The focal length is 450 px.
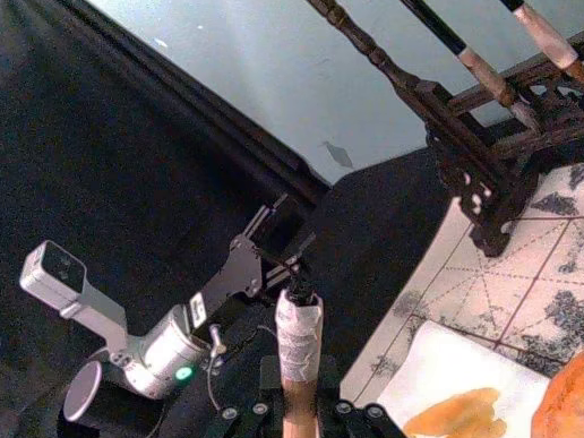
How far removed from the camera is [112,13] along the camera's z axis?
2.929 ft

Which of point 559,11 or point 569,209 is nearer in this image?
point 569,209

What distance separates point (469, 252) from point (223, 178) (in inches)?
25.38

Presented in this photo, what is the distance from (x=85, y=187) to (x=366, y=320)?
26.64 inches

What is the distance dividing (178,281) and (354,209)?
414mm

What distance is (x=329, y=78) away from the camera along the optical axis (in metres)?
0.63

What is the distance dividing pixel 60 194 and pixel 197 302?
592mm

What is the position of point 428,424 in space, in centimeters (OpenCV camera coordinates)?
(8.5, 12.9, 27.7)

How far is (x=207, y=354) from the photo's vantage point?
1.362 feet

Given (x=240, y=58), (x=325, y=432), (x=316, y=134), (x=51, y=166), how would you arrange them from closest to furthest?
(x=325, y=432)
(x=240, y=58)
(x=316, y=134)
(x=51, y=166)

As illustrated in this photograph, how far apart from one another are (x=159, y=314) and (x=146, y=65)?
1.674 ft

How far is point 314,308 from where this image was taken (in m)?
0.14

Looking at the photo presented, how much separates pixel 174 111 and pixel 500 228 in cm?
74.2

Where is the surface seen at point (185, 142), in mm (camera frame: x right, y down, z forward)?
(-223, -160, 924)

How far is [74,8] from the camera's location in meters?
0.90

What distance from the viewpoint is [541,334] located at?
0.26 metres

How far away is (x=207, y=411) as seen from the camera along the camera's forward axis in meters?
0.67

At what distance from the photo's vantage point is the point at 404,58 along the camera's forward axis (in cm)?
49.6

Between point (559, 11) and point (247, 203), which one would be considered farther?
point (247, 203)

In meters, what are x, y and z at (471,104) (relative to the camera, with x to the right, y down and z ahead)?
(0.116, -0.074, 0.292)

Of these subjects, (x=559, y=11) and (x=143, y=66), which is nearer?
(x=559, y=11)

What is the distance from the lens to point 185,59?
873mm

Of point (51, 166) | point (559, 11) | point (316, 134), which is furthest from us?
point (51, 166)
